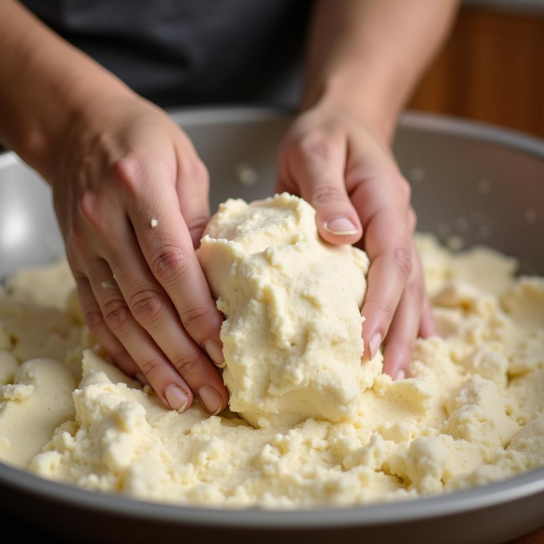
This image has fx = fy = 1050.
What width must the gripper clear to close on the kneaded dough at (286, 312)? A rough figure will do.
roughly 8 centimetres
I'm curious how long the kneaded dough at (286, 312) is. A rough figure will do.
roughly 12 centimetres
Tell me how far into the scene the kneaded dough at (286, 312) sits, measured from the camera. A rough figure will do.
roughly 54 centimetres
